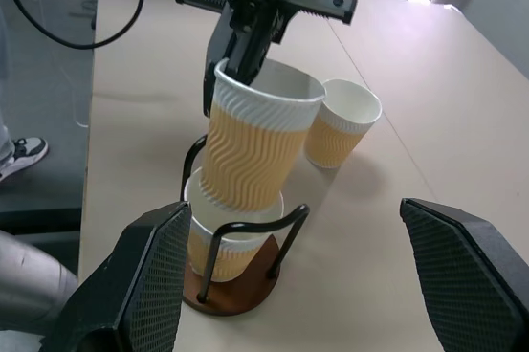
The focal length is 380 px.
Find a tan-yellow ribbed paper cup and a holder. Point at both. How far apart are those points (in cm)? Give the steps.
Tan-yellow ribbed paper cup: at (350, 109), depth ≈ 43.1 cm
Holder: at (242, 295), depth ≈ 31.8 cm
Difference across the image ≈ 21.1 cm
Depth difference = 43.1 - 31.8 = 11.3 cm
Straight-line distance = sqrt(difference across the image^2 + depth difference^2) = sqrt(21.1^2 + 11.3^2) = 23.9 cm
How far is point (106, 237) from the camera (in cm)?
33.0
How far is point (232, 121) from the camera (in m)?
0.208
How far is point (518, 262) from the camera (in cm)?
6.8
